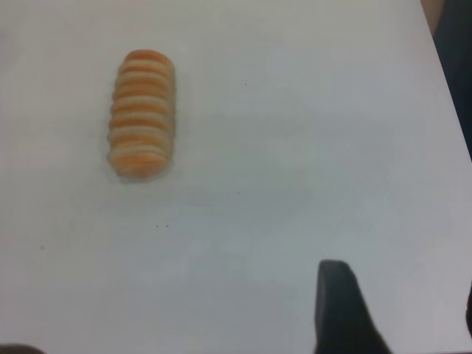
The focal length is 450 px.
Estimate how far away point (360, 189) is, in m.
0.463
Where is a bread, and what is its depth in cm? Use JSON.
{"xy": [141, 113], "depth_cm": 44.0}
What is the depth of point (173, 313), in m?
0.401
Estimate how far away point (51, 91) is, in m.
0.502
